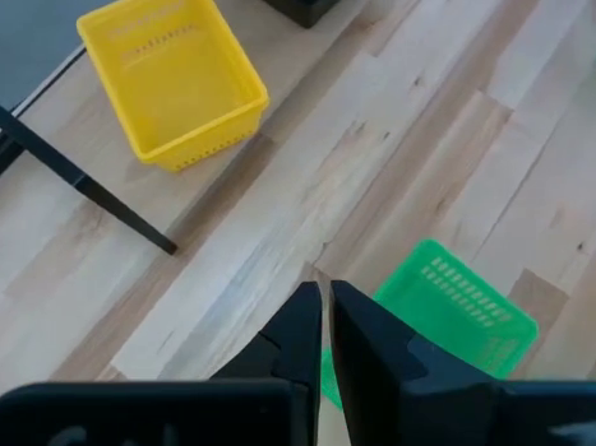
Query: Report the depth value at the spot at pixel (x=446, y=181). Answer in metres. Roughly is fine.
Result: Roughly 0.42 m.
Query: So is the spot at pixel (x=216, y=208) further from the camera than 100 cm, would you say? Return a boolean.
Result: False
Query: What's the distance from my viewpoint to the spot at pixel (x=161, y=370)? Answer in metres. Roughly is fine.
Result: It's about 0.37 m away.
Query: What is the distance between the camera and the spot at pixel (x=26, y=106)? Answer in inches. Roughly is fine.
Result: Around 17 in.
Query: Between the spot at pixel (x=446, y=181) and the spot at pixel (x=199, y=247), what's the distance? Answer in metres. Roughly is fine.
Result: Just about 0.26 m.
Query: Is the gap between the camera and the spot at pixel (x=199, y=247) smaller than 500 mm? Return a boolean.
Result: True
